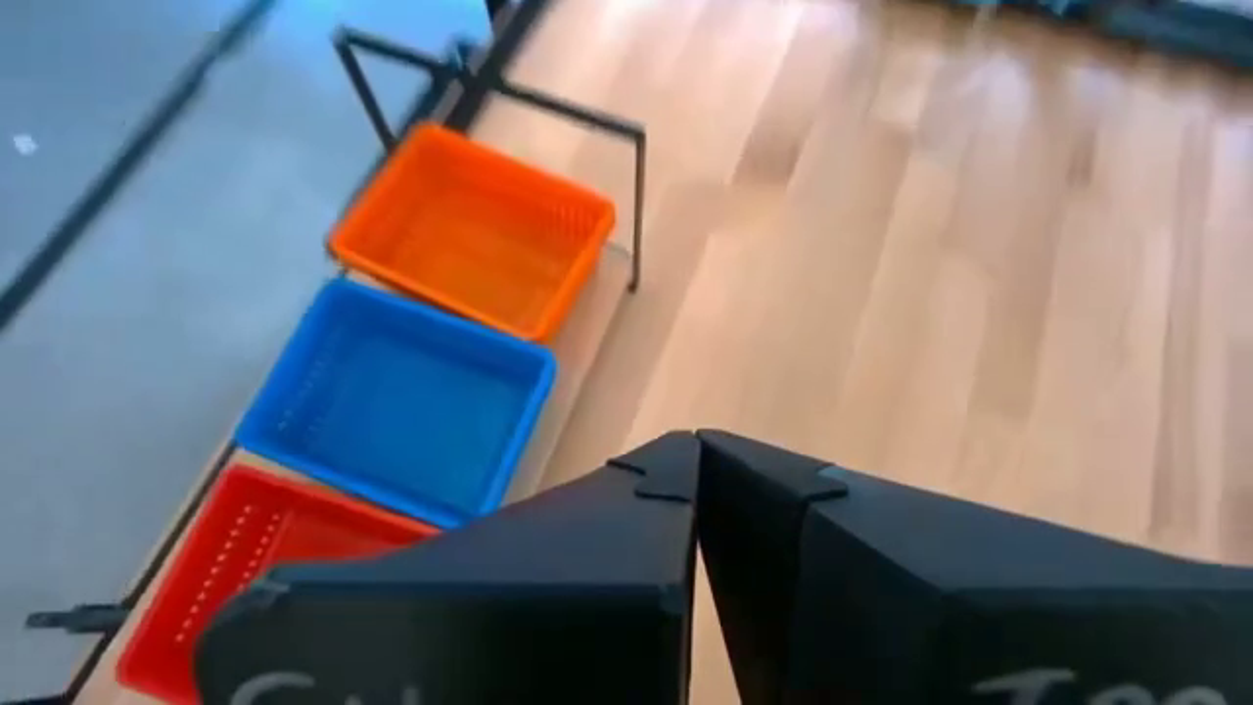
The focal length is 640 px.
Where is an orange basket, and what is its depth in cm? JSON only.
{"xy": [476, 232], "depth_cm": 46.1}
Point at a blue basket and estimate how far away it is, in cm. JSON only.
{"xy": [394, 412], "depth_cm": 41.6}
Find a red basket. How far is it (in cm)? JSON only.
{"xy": [271, 519], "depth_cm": 36.4}
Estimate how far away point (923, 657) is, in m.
0.050
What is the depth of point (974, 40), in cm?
64.1
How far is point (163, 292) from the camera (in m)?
1.403
